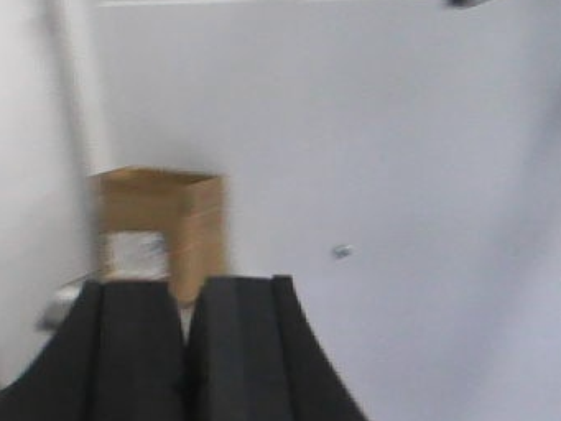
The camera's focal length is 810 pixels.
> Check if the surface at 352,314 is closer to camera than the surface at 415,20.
no
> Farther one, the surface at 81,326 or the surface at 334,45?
surface at 334,45
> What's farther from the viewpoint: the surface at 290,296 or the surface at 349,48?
surface at 349,48
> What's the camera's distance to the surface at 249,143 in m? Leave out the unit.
1.43
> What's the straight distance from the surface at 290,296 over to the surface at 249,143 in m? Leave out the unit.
1.32
